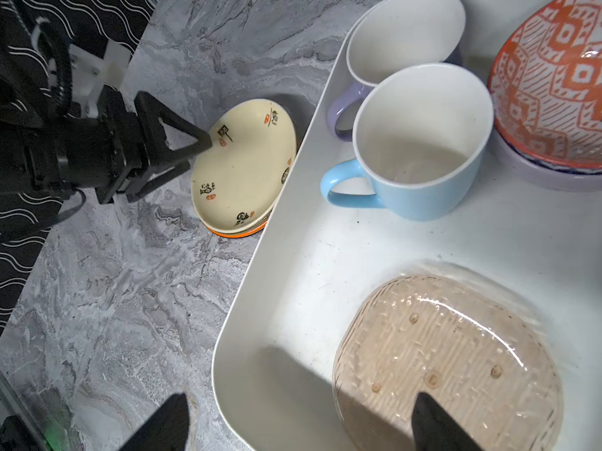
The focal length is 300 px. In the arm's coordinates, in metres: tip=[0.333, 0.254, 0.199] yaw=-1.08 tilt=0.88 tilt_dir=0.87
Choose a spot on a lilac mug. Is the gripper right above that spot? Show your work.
Lilac mug: pixel (403, 29)
Going straight down, the gripper lands at: (385, 370)
Offset right in the picture: about 0.053 m
Offset up in the picture: about 0.255 m
Picture right, in the arm's axes = (cos(yaw), sin(yaw)) = (cos(-1.08), sin(-1.08)) = (0.471, -0.882)
Picture up, in the arm's axes = (-sin(yaw), cos(yaw)) = (0.882, 0.471)
Move = offset right * picture right + offset up * picture up = 0.053 * (0.471, -0.882) + 0.255 * (0.882, 0.471) = (0.250, 0.073) m
Goal = tip + move = (0.333, 0.254) + (0.250, 0.073) = (0.583, 0.327) m
Length of the move = sqrt(0.250^2 + 0.073^2) = 0.260 m
Lined up (within 0.02 m)? 0.260 >= 0.02, so no
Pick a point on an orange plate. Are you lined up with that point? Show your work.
Orange plate: pixel (231, 233)
Going straight down, the gripper lands at: (385, 370)
Offset right in the picture: about -0.149 m
Offset up in the picture: about 0.132 m
Picture right, in the arm's axes = (cos(yaw), sin(yaw)) = (cos(-1.08), sin(-1.08)) = (0.471, -0.882)
Picture up, in the arm's axes = (-sin(yaw), cos(yaw)) = (0.882, 0.471)
Move = offset right * picture right + offset up * picture up = -0.149 * (0.471, -0.882) + 0.132 * (0.882, 0.471) = (0.046, 0.194) m
Goal = tip + move = (0.333, 0.254) + (0.046, 0.194) = (0.379, 0.448) m
Length of the move = sqrt(0.046^2 + 0.194^2) = 0.199 m
Lined up (within 0.02 m)? 0.199 >= 0.02, so no
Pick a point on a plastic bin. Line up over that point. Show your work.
Plastic bin: pixel (349, 259)
Going straight down, the gripper lands at: (385, 370)
Offset right in the picture: about -0.024 m
Offset up in the picture: about 0.095 m
Picture right, in the arm's axes = (cos(yaw), sin(yaw)) = (cos(-1.08), sin(-1.08)) = (0.471, -0.882)
Picture up, in the arm's axes = (-sin(yaw), cos(yaw)) = (0.882, 0.471)
Move = offset right * picture right + offset up * picture up = -0.024 * (0.471, -0.882) + 0.095 * (0.882, 0.471) = (0.072, 0.066) m
Goal = tip + move = (0.333, 0.254) + (0.072, 0.066) = (0.405, 0.320) m
Length of the move = sqrt(0.072^2 + 0.066^2) = 0.098 m
Lined up before moving (within 0.02 m)? 0.098 >= 0.02, so no
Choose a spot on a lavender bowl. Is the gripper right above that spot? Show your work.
Lavender bowl: pixel (578, 176)
Going straight down, the gripper lands at: (385, 370)
Offset right in the picture: about 0.136 m
Offset up in the picture: about 0.108 m
Picture right, in the arm's axes = (cos(yaw), sin(yaw)) = (cos(-1.08), sin(-1.08)) = (0.471, -0.882)
Picture up, in the arm's axes = (-sin(yaw), cos(yaw)) = (0.882, 0.471)
Move = offset right * picture right + offset up * picture up = 0.136 * (0.471, -0.882) + 0.108 * (0.882, 0.471) = (0.159, -0.069) m
Goal = tip + move = (0.333, 0.254) + (0.159, -0.069) = (0.492, 0.185) m
Length of the move = sqrt(0.159^2 + (-0.069)^2) = 0.173 m
Lined up (within 0.02 m)? 0.173 >= 0.02, so no
